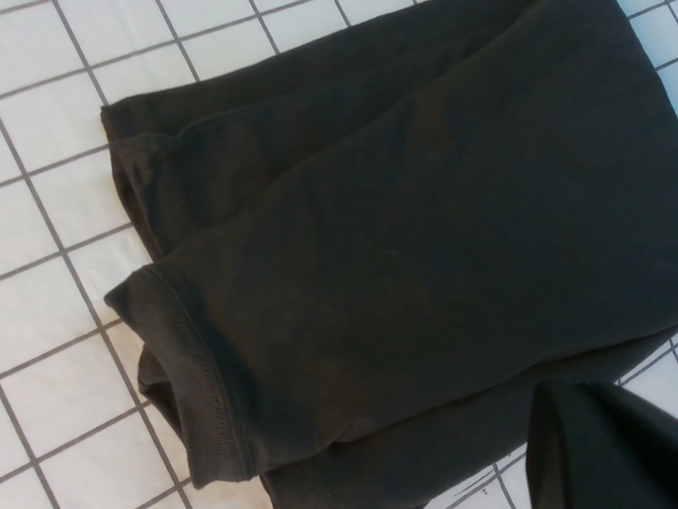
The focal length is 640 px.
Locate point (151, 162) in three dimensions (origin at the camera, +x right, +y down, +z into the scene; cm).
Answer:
(-8.6, -4.2, 29.3)

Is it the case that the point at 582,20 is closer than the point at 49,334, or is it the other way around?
the point at 49,334

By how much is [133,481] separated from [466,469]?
0.493ft

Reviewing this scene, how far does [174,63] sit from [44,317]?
0.144 m

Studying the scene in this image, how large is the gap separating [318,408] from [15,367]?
131 millimetres

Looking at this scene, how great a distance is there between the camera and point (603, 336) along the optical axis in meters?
0.330

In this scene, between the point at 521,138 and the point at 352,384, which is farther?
the point at 521,138

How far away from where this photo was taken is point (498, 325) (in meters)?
0.311

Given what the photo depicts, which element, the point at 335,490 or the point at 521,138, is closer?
the point at 335,490

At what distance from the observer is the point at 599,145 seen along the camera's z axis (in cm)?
36.4

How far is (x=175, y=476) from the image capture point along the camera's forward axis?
0.290 m

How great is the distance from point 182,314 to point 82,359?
0.055 meters

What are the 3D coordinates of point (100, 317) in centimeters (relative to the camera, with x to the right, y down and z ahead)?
(-10.8, 2.8, 29.0)

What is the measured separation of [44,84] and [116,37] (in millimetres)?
46

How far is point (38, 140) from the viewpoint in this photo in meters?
0.296

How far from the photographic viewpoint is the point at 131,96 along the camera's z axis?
1.055 feet

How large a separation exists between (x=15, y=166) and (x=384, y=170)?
173mm

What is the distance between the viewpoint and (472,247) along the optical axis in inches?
12.85

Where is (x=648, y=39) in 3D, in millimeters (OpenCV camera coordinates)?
(215, -149, 446)

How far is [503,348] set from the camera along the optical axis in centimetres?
30.7

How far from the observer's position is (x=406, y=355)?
0.291m
